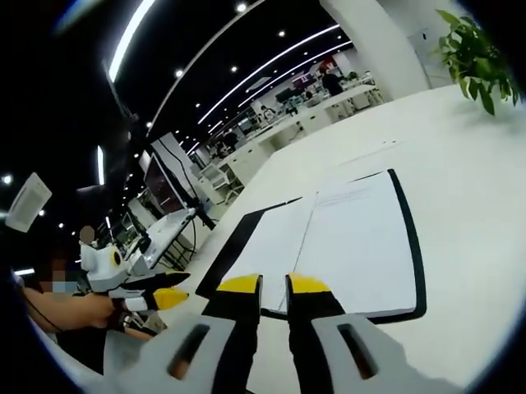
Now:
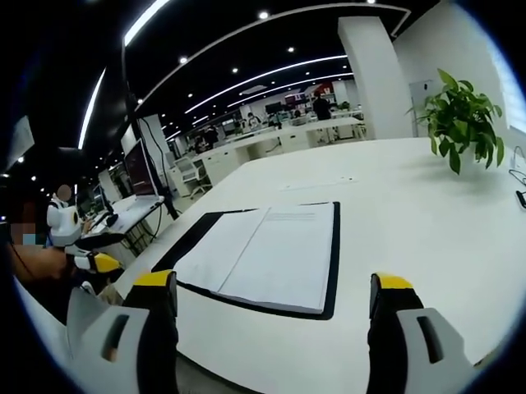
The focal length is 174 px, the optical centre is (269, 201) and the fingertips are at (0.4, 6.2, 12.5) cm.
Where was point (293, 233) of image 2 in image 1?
[355, 215]
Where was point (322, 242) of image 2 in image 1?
[393, 219]
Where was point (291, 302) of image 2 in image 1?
[377, 305]
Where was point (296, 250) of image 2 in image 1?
[365, 236]
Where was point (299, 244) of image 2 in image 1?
[366, 227]
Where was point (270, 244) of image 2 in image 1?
[332, 234]
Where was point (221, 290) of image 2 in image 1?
[283, 307]
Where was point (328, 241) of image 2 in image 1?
[398, 216]
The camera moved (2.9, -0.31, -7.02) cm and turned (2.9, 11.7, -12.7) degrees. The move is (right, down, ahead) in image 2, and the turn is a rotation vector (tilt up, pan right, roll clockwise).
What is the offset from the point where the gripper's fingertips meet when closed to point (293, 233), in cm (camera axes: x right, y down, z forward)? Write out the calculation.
Same point in image 1: (355, 215)
Lens distortion: too large to triangulate
Depth by eye ~ 37.4 cm
Right of the camera ~ 5.3 cm
Down from the camera ~ 7.1 cm
From the fingertips = (right, down, depth) - fingertips = (5.3, 7.1, 37.4) - (0.4, 6.2, 12.5) = (4.9, 0.9, 24.9) cm
Between the fingers? no
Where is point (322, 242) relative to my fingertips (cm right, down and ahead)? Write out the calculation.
Same point in image 1: (393, 219)
Lens distortion: too large to triangulate
Depth by eye ~ 32.1 cm
Right of the camera ~ 10.3 cm
Down from the camera ~ 8.1 cm
From the fingertips = (right, down, depth) - fingertips = (10.3, 8.1, 32.1) - (0.4, 6.2, 12.5) = (9.9, 1.9, 19.6) cm
Between the fingers? no
